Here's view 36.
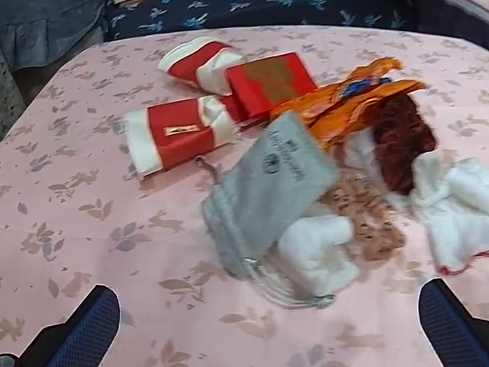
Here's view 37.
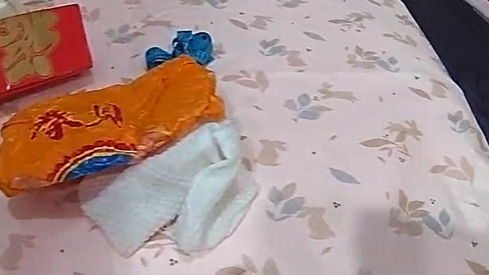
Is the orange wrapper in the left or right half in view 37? Left
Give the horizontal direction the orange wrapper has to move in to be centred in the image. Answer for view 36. Left
